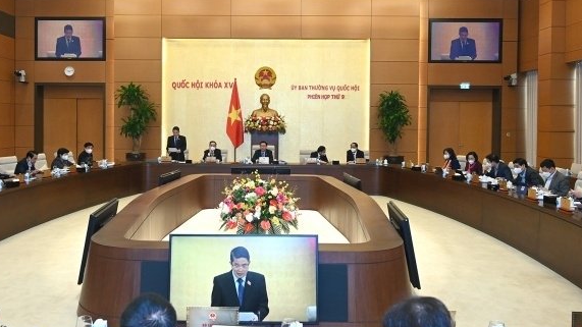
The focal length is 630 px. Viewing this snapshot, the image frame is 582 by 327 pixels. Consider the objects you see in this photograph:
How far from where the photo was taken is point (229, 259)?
3.18m

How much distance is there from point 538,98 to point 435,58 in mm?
2487

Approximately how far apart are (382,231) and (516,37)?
447 inches

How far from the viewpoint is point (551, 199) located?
661 cm

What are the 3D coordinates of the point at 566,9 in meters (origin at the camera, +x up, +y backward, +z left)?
(2.92, -12.18, -5.21)

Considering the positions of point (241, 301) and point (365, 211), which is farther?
point (365, 211)

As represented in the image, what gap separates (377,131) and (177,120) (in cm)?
455

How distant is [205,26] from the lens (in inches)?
551

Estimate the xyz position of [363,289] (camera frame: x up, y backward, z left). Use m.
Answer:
(-0.70, -3.49, -0.40)

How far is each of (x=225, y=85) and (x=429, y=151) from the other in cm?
509

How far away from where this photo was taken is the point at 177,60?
46.7 feet

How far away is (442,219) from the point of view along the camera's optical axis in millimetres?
9394

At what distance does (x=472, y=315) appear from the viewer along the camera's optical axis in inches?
187

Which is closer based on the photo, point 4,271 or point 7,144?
point 4,271

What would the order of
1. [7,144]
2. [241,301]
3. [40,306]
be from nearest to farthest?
[241,301]
[40,306]
[7,144]

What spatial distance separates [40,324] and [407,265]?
101 inches

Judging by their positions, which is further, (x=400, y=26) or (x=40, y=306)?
(x=400, y=26)

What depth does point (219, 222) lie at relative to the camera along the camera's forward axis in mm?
8646

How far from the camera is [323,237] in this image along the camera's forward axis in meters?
7.54

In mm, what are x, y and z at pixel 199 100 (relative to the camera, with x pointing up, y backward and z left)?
(1446, -14270, 2101)

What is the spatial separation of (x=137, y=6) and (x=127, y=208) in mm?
9573

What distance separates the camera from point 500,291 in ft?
17.9

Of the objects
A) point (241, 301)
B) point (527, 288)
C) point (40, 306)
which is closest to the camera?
point (241, 301)
